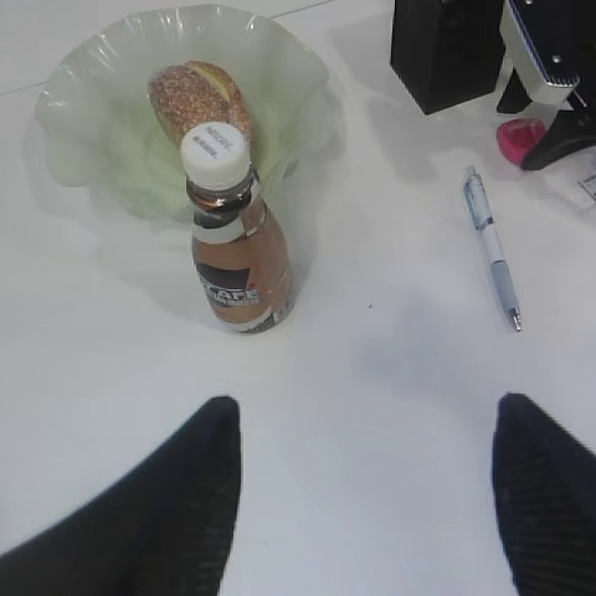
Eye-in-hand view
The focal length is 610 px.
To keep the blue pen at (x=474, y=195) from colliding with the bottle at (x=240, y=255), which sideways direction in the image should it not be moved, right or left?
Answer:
left
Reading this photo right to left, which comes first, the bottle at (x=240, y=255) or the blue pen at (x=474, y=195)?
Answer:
the blue pen
